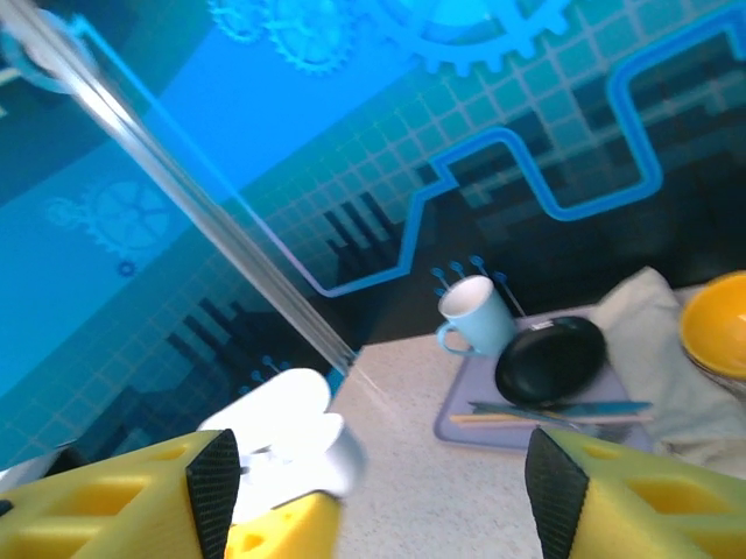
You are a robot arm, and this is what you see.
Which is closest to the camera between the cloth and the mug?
the cloth

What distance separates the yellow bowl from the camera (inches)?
roughly 17.4 inches

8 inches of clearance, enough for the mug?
yes

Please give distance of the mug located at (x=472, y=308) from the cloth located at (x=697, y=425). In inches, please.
roughly 13.1 inches

